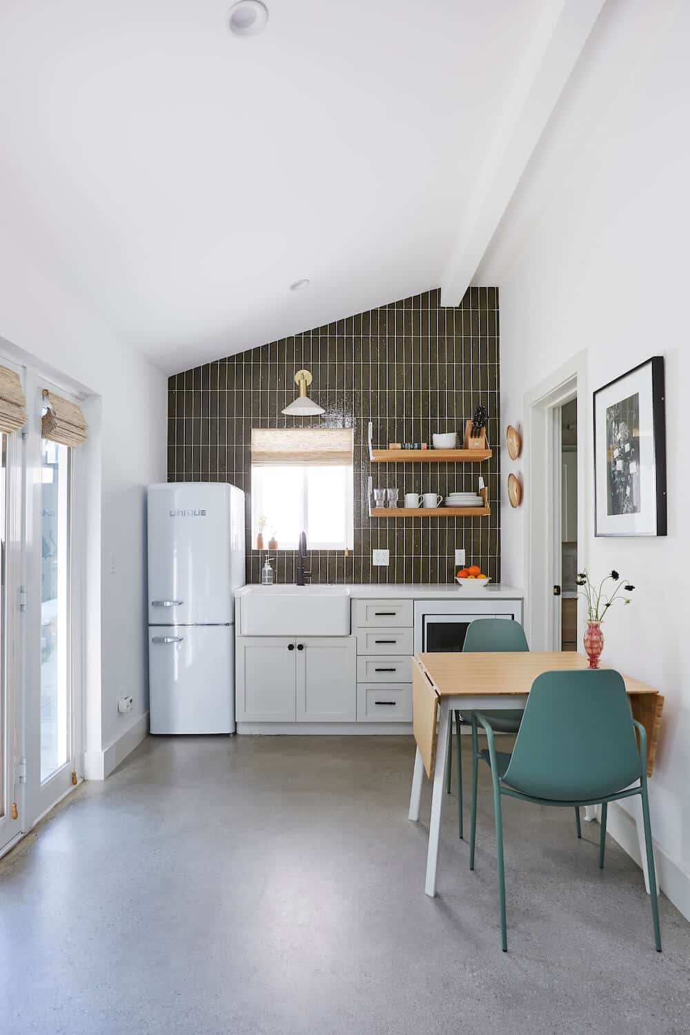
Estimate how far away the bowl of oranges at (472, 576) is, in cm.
436.7
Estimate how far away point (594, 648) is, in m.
2.521
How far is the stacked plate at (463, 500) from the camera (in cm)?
469.1
